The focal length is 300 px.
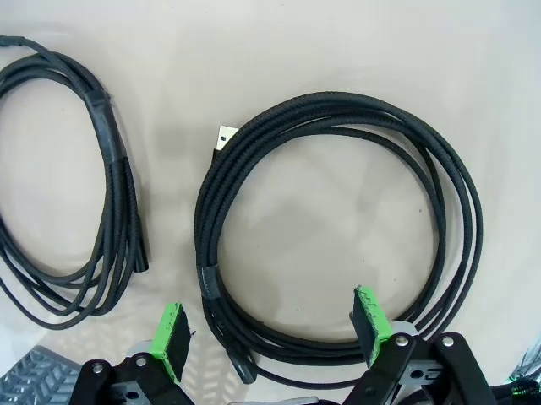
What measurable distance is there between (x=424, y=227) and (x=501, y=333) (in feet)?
0.493

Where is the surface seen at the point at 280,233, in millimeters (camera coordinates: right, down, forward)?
(2, 8, 168)

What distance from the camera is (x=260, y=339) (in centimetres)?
17.8

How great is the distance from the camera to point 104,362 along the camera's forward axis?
3.47 inches

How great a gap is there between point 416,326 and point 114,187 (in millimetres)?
200

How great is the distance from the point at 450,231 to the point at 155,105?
0.617 feet

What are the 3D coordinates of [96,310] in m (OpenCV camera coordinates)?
(-0.109, 0.057, 0.158)

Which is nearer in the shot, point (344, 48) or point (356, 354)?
point (344, 48)

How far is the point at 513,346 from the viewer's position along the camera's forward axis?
21.2 centimetres

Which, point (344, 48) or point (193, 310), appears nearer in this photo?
point (344, 48)

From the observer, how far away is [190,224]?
0.165 meters

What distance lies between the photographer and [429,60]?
5.49 inches

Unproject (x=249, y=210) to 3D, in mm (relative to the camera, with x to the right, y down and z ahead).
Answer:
(-14, -4, 163)

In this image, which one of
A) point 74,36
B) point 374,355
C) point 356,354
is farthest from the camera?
point 356,354

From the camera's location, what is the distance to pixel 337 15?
0.434 ft

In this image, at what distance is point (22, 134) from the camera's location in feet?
0.471

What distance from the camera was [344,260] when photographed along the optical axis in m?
0.174

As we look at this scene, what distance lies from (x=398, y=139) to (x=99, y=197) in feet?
0.566

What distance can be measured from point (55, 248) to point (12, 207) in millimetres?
48

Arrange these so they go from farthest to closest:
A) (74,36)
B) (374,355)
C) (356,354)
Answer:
(356,354)
(74,36)
(374,355)

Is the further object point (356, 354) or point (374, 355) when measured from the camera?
point (356, 354)

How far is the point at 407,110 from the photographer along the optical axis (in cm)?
14.8

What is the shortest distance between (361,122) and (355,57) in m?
0.037
